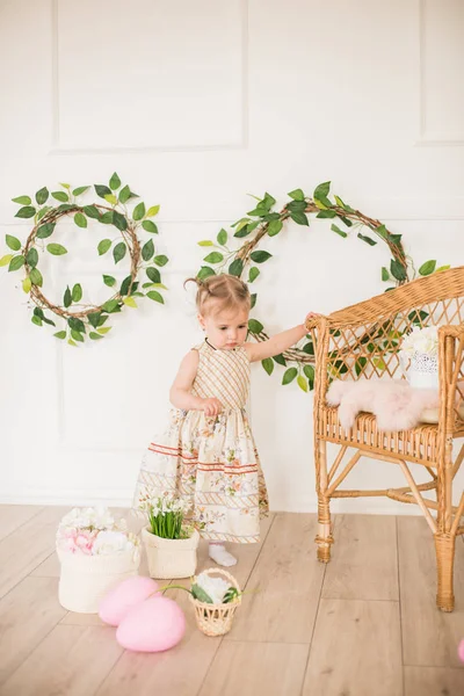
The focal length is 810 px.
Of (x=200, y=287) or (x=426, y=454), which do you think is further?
(x=200, y=287)

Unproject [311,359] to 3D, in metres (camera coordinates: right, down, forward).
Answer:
(0.28, 0.04, 2.88)

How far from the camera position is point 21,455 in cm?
312

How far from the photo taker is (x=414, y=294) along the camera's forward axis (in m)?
2.42

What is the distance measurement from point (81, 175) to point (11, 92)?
417mm

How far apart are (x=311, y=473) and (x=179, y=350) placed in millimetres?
662

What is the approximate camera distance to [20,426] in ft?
10.2

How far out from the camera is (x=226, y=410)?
8.18ft

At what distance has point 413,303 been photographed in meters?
2.43

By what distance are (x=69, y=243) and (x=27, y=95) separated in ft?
1.88

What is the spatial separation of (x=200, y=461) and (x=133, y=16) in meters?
1.65

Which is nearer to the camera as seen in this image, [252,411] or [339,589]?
[339,589]

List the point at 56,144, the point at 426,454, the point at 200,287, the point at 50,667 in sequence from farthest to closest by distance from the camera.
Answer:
the point at 56,144
the point at 200,287
the point at 426,454
the point at 50,667

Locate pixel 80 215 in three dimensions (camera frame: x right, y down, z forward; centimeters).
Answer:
(-56, -49, 298)

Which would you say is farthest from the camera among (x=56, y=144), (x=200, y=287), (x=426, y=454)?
(x=56, y=144)

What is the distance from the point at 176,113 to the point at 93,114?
1.04ft

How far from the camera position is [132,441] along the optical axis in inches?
120

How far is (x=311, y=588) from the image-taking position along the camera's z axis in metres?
2.18

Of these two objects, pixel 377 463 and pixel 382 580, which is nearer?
pixel 382 580

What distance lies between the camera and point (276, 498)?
2.98 meters

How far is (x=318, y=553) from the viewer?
2.40 m

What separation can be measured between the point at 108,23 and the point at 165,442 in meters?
1.58

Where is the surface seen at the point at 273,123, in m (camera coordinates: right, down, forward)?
(0.15, -0.80, 2.91)
